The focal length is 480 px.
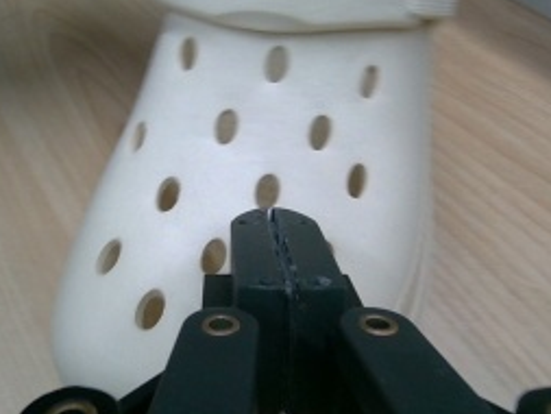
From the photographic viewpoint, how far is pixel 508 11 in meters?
0.250

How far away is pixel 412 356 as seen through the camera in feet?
0.217

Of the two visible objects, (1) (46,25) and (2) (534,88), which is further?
(1) (46,25)

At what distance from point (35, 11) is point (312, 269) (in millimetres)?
271

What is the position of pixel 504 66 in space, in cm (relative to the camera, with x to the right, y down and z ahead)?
(10.5, -6.5, 23.0)

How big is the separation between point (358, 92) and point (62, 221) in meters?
0.130

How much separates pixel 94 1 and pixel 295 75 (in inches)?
6.88

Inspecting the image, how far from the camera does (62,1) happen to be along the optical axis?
276 millimetres

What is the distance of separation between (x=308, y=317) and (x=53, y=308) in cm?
13.2

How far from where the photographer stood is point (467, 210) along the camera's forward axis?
0.625 feet

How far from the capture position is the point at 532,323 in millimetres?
166

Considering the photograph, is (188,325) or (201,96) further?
(201,96)

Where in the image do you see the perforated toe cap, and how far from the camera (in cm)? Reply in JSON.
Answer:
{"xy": [262, 147], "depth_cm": 16.1}

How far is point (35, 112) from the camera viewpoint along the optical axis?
229 millimetres

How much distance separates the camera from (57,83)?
238 millimetres

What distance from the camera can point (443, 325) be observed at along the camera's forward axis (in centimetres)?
16.7

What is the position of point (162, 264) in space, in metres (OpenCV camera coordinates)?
(-0.037, 0.019, 0.152)

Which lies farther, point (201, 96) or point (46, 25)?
point (46, 25)
